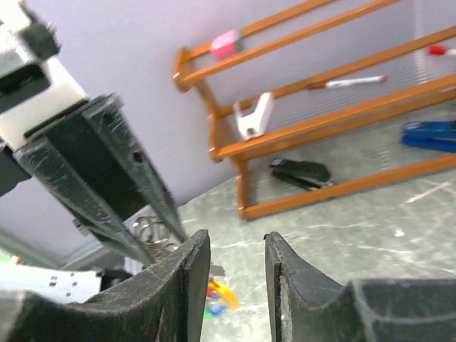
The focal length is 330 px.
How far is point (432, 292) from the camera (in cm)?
3.4
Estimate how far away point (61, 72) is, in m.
0.214
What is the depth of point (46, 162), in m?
0.208
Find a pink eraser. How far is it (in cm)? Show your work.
Location: (224, 46)
Edge pixels: (211, 51), (240, 38)
Span in the image = √((240 − 211)² + (51 − 38)²) = 32 px
Physical span ≈ 5.2 cm
Depth = focal length × physical span ÷ span in the image = 330 × 5.2 ÷ 32 = 53.6 cm
